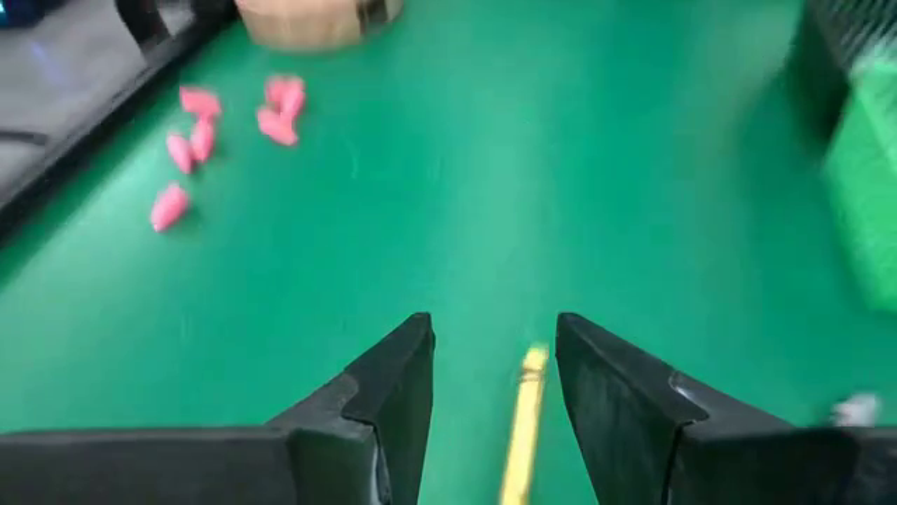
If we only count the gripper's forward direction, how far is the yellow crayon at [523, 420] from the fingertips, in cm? The yellow crayon at [523, 420] is 4.9 cm ahead.
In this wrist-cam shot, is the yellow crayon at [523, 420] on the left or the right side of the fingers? Confirmed: right.
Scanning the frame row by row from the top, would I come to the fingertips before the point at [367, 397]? Yes.
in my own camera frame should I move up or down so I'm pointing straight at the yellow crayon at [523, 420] Down, toward the yellow crayon at [523, 420].
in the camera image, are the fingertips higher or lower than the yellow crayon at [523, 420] In the camera image, the fingertips appear higher than the yellow crayon at [523, 420].
